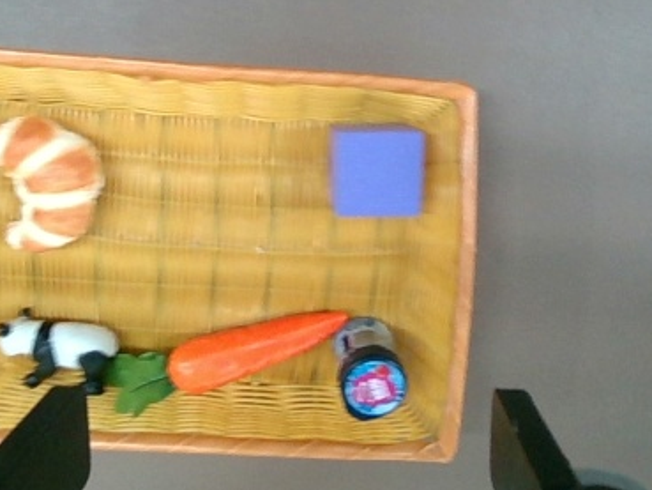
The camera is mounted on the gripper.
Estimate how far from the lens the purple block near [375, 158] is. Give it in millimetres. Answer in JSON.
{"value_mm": 483}
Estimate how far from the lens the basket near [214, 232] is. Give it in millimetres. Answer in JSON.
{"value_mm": 542}
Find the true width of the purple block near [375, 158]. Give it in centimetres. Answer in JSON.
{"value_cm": 6.4}
